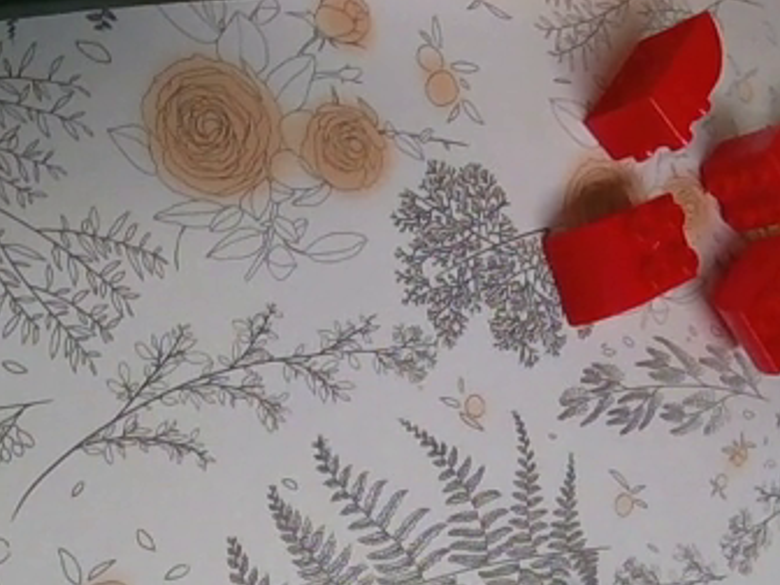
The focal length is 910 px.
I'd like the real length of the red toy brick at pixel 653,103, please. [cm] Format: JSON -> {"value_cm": 5.7}
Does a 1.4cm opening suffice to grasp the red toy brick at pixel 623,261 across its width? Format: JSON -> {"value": false}
